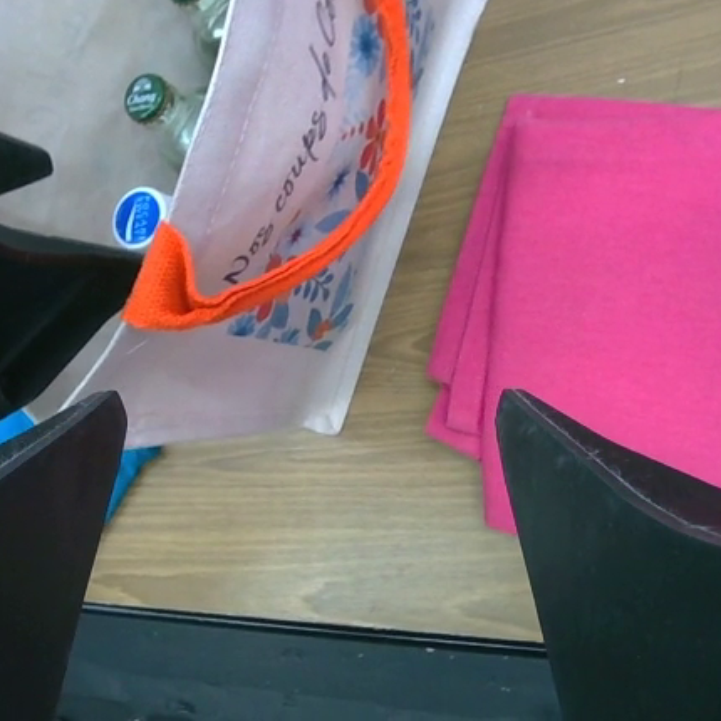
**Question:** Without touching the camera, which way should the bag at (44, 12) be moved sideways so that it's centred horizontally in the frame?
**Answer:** Right

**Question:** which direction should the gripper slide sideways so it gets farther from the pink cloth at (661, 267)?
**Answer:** Left

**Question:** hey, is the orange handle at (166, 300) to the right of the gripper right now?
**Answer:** No

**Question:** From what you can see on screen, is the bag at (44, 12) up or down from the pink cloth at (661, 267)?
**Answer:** Up

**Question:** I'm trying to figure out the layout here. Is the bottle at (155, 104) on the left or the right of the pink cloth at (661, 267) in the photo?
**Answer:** Left

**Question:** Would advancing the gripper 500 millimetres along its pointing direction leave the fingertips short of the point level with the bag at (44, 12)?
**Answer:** No

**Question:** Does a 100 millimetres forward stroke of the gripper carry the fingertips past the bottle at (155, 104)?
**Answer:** No

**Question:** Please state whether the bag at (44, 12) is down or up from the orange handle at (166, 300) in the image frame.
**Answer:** Up

